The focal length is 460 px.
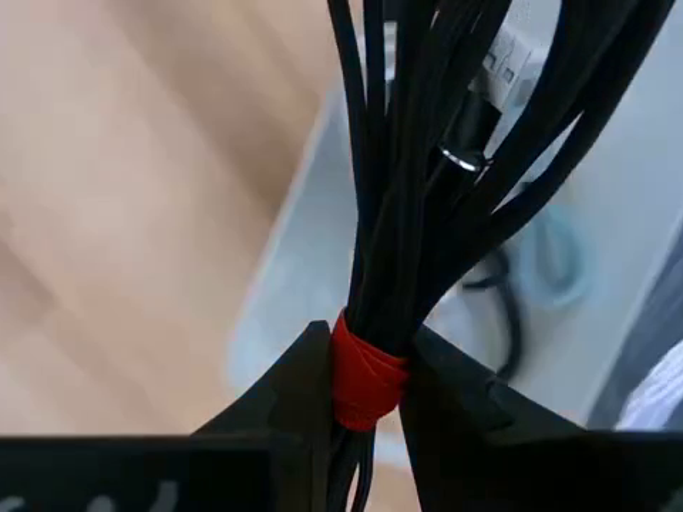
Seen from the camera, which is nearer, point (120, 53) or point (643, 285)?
point (643, 285)

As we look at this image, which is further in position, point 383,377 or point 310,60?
point 310,60

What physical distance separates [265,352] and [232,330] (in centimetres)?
2.1

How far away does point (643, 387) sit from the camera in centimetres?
27.0

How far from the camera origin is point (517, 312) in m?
0.202

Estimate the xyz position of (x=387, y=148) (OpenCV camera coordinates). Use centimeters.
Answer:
(0.9, -2.1, 9.2)

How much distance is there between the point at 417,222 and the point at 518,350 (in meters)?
0.138

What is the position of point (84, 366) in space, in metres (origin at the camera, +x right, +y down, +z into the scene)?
(-0.131, 0.056, 0.228)

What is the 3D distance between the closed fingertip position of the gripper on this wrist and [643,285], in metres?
0.128

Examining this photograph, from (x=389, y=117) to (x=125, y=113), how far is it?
163 mm

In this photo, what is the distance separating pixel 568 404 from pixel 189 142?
0.198 m

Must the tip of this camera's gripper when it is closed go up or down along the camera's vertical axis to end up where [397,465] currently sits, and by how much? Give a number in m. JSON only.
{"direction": "down", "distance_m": 0.101}

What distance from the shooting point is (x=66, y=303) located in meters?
0.221

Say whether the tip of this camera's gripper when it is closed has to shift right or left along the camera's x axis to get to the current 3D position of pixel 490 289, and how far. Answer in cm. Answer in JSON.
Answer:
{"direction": "right", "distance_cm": 5.8}

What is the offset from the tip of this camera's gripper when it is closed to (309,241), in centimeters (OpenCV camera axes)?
(-2.2, -2.6, 12.1)

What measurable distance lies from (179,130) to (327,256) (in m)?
0.093

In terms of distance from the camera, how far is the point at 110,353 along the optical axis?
9.01 inches

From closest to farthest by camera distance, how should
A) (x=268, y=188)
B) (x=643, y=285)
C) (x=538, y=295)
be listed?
(x=643, y=285)
(x=538, y=295)
(x=268, y=188)

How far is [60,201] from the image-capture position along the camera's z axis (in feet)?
0.693

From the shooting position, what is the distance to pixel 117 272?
22.1cm

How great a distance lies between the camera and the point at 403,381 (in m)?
0.093

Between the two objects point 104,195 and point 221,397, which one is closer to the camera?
point 104,195

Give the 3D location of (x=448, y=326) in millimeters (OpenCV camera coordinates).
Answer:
(46, 30, 201)

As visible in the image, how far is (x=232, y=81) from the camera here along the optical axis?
8.33 inches

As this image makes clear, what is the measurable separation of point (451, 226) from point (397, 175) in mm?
15

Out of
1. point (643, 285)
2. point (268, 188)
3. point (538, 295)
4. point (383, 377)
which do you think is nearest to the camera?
point (383, 377)

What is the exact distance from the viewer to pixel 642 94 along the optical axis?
0.189 meters
